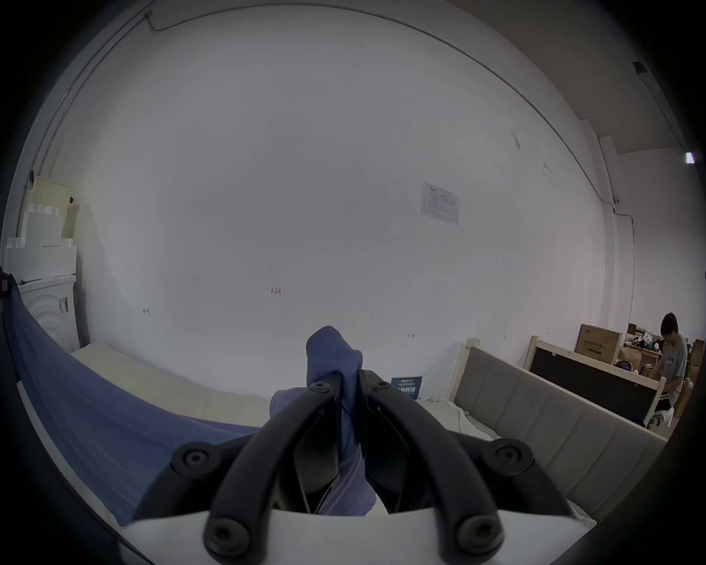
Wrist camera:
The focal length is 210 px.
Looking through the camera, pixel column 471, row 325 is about 101.1 cm away.
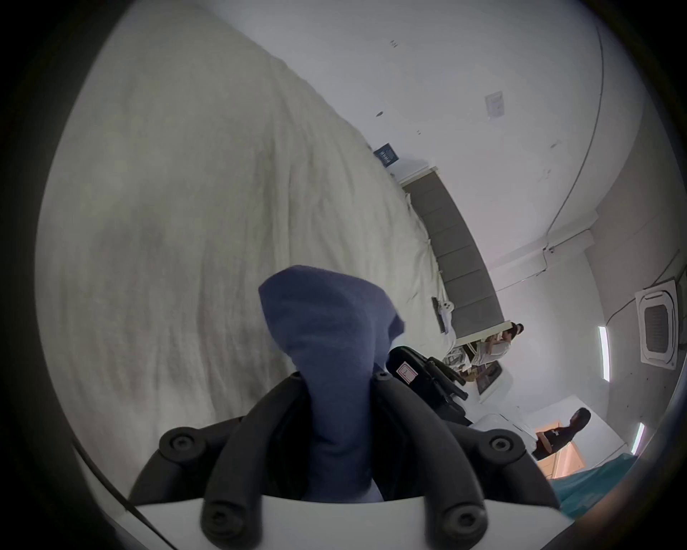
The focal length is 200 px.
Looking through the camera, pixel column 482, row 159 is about 127.8 cm away.
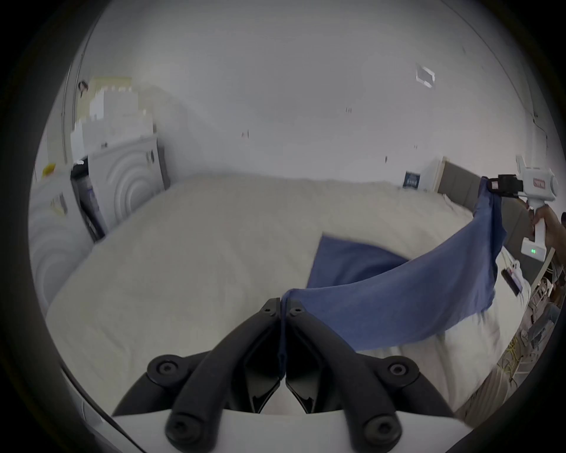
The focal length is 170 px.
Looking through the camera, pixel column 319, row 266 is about 37.3 cm away.
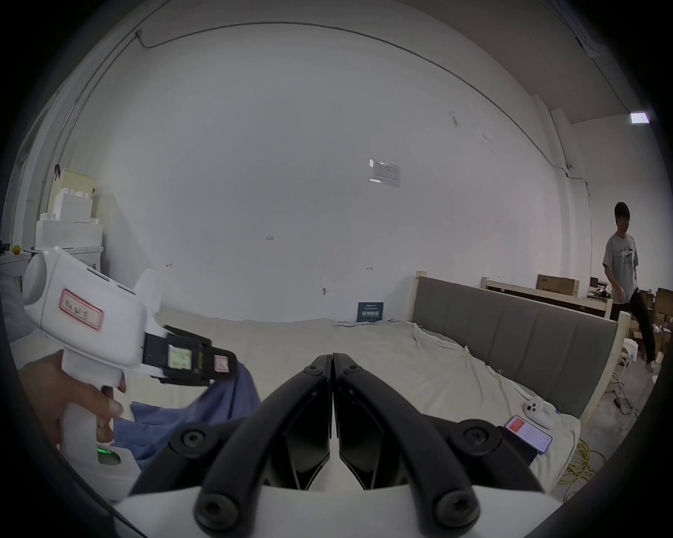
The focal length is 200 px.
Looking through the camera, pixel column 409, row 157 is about 123.0 cm away.
